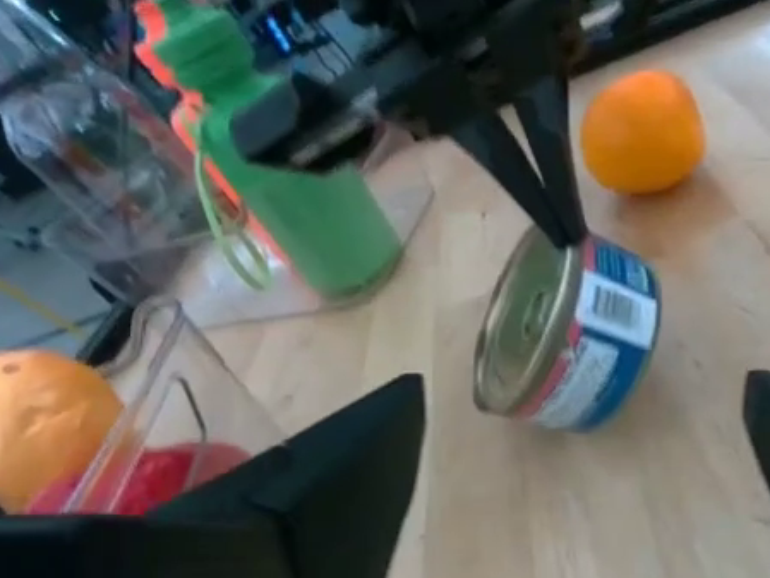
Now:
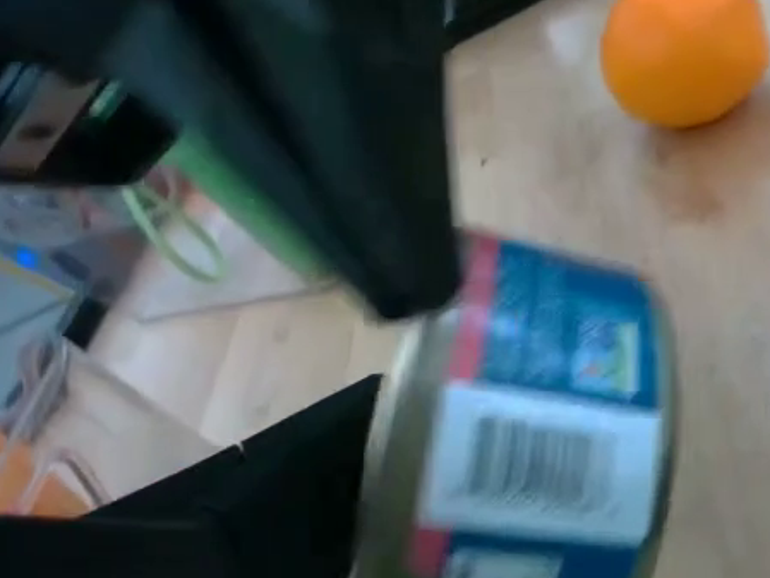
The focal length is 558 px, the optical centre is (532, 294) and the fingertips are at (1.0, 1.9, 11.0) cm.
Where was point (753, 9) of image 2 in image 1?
[693, 114]
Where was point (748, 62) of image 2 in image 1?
[688, 151]
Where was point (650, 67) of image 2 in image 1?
[616, 151]
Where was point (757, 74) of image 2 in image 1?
[695, 160]
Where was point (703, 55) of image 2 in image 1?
[655, 144]
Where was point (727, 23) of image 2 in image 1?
[673, 122]
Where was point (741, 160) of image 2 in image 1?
[681, 220]
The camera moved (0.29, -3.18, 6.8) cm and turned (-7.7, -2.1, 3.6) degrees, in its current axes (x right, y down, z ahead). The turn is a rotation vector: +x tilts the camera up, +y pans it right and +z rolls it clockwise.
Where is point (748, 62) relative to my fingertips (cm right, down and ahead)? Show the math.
In image 1: (688, 151)
Lens distortion: small
Corrected for the turn = (688, 151) rotated by (7.7, 2.1, -3.6) degrees = (706, 55)
Parallax in x = 706 - 748 = -42 px
Pixels from centre = 706 - 532 = 174 px
Depth = (focal length · move right - pixels from centre · move ahead) / parallax = (558 · 0.29 - 174 · 6.8) / (-42) = (161.82 - 1183.2) / (-42) = -1021.38 / (-42) = 24.3 cm
Right of the camera = (x - centre x) · depth / focal length = (748 - 532) · 24.3 / 558 = 9.4 cm
Down from the camera = (y - centre y) · depth / focal length = (62 - 294) · 24.3 / 558 = -10.1 cm
Offset = (right, down, depth) - fingertips = (9.4, -10.1, 24.3) - (1.0, 1.9, 11.0) = (8.4, -12.0, 13.3) cm
Would the fingertips close on that exact spot? no
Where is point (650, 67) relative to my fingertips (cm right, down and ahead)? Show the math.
In image 1: (616, 151)
Lens distortion: small
Corrected for the turn = (616, 151) rotated by (7.7, 2.1, -3.6) degrees = (629, 61)
Parallax in x = 629 - 650 = -21 px
Pixels from centre = 629 - 532 = 97 px
Depth = (focal length · move right - pixels from centre · move ahead) / parallax = (558 · 0.29 - 97 · 6.8) / (-21) = (161.82 - 659.6) / (-21) = -497.78 / (-21) = 23.7 cm
Right of the camera = (x - centre x) · depth / focal length = (650 - 532) · 23.7 / 558 = 5.0 cm
Down from the camera = (y - centre y) · depth / focal length = (67 - 294) · 23.7 / 558 = -9.6 cm
Offset = (right, down, depth) - fingertips = (5.0, -9.6, 23.7) - (1.0, 1.9, 11.0) = (4.0, -11.5, 12.7) cm
Would the fingertips close on that exact spot? no
